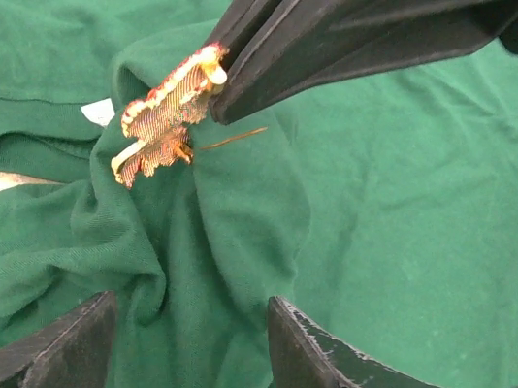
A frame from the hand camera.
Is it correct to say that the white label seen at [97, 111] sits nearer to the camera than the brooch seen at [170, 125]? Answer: No
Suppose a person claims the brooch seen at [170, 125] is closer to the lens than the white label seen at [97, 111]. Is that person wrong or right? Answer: Right
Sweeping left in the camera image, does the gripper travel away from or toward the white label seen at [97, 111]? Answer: Toward
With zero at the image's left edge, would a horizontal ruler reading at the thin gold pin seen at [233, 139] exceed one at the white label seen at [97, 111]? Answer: Yes
